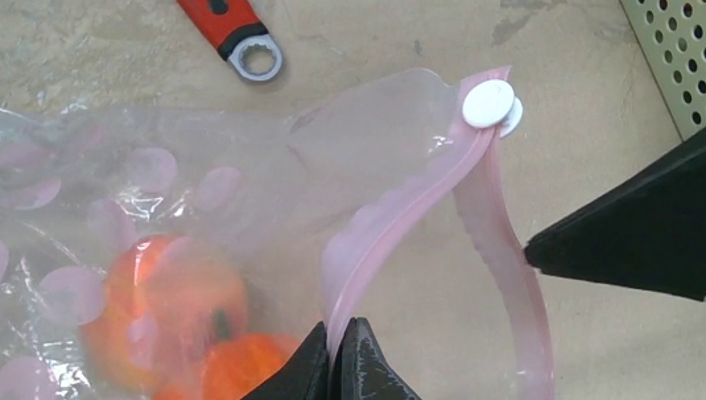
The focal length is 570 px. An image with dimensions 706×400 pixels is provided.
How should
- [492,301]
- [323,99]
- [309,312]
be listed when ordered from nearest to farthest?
[309,312]
[492,301]
[323,99]

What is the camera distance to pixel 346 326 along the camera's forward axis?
13.2 centimetres

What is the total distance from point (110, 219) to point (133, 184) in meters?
0.028

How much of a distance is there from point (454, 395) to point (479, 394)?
1.5 centimetres

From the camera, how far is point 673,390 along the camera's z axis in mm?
338

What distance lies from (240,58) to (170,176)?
8.4cm

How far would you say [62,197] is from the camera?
325 millimetres

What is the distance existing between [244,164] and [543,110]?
0.649 feet

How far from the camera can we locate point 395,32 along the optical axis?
382 millimetres

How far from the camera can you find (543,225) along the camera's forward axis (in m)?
0.358

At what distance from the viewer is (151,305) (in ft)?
0.873

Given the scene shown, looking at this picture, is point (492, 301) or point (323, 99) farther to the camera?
point (323, 99)

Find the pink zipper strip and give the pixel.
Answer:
[400, 209]

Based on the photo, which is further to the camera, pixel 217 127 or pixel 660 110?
pixel 660 110

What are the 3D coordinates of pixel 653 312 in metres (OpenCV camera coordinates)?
(0.192, 0.071, 0.349)

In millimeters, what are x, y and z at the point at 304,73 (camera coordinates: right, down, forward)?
(-31, -81, 370)

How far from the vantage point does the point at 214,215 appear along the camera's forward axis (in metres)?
0.335

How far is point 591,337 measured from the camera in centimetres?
34.3
